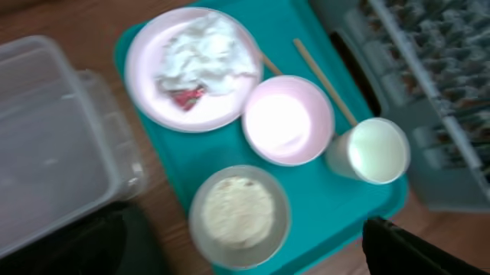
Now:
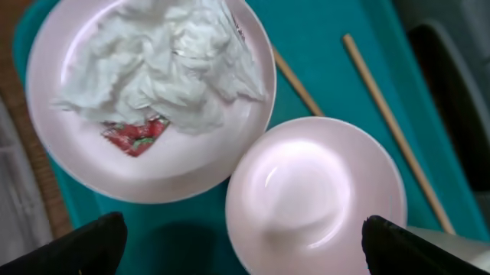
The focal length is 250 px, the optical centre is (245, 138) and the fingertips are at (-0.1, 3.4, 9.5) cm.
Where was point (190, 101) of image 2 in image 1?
[219, 75]
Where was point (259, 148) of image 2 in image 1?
[255, 97]
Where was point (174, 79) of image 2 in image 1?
[211, 63]
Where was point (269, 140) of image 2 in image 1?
[259, 91]
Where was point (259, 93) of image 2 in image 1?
[253, 71]
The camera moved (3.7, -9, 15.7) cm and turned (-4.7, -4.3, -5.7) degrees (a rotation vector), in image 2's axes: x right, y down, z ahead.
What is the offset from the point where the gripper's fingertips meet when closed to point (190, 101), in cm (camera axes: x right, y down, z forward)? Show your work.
In image 1: (219, 75)
Lens distortion: small
Corrected for the turn = (219, 75) rotated by (4.7, 4.3, 5.7) degrees = (245, 52)
Shift in x = 245 - 190 = 55 px
Pixels from centre = 245 - 245 = 0 px
Depth = (focal length × move right - pixels from centre × move ahead) / shift = (250 × 3.7 - 0 × 15.7) / 55 = (925 - 0) / 55 = 925 / 55 = 16.8 cm
Right of the camera = (x - centre x) × depth / focal length = (190 - 245) × 16.8 / 250 = -3.7 cm
Down from the camera = (y - centre y) × depth / focal length = (101 - 138) × 16.8 / 250 = -2.5 cm
Offset = (right, down, depth) - fingertips = (-3.7, -2.5, 16.8) - (-0.1, 3.4, 9.5) = (-3.6, -5.9, 7.3) cm
Is that point where the fingertips would close? no
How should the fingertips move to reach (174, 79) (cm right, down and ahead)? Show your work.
In image 1: (211, 63)
Lens distortion: small
Corrected for the turn = (211, 63) rotated by (4.7, 4.3, 5.7) degrees = (238, 38)
Shift in x = 238 - 174 = 64 px
Pixels from centre = 238 - 245 = -7 px
Depth = (focal length × move right - pixels from centre × move ahead) / shift = (250 × 3.7 - (-7) × 15.7) / 64 = (925 - (-109.9)) / 64 = 1034.9 / 64 = 16.2 cm
Right of the camera = (x - centre x) × depth / focal length = (174 - 245) × 16.2 / 250 = -4.6 cm
Down from the camera = (y - centre y) × depth / focal length = (79 - 138) × 16.2 / 250 = -3.8 cm
Offset = (right, down, depth) - fingertips = (-4.6, -3.8, 16.2) - (-0.1, 3.4, 9.5) = (-4.5, -7.2, 6.7) cm
Is that point where the fingertips would close? no
